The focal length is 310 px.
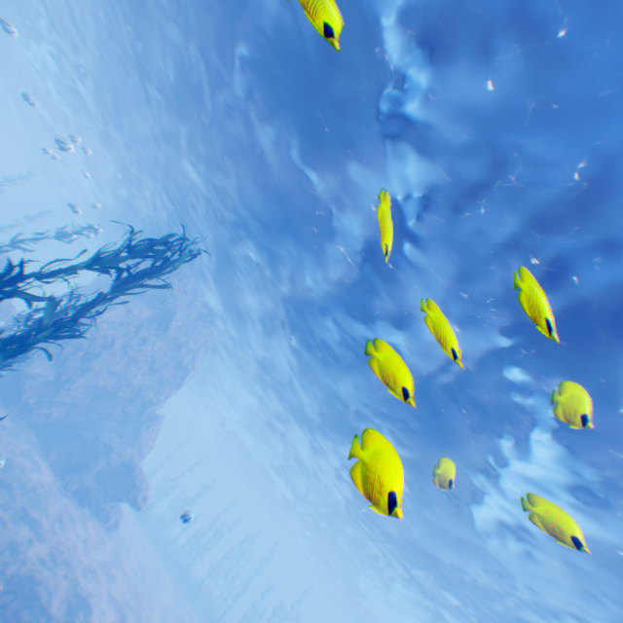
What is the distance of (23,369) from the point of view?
1659 centimetres

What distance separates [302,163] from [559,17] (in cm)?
743

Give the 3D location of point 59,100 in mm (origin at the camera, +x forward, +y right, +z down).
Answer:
(25484, -20587, -17242)

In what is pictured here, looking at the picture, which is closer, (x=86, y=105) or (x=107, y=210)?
(x=86, y=105)

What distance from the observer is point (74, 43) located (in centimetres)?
1883

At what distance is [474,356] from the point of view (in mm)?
10289

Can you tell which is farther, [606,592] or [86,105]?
[86,105]

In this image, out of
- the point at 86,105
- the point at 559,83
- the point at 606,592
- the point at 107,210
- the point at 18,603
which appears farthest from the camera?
the point at 107,210

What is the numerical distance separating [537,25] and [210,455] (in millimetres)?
81156

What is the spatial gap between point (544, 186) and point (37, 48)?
34.8 metres

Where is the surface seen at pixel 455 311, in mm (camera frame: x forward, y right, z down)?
(9953, 4588, -16)

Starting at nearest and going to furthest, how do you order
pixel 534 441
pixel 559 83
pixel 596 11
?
pixel 596 11 → pixel 559 83 → pixel 534 441

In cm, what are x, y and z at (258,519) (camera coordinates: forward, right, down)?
(6944, -1183, 4633)

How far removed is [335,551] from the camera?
35.9 m

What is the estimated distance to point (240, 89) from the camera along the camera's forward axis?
1156 cm

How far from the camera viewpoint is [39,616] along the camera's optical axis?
826cm

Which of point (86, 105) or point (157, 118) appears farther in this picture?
point (86, 105)

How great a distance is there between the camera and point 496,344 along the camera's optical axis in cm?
952

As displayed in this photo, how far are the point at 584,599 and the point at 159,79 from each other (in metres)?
28.8

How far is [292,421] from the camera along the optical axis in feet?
81.6

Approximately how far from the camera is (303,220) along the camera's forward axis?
500 inches

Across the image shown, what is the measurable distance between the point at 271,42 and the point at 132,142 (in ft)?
48.0

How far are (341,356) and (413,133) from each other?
403 inches
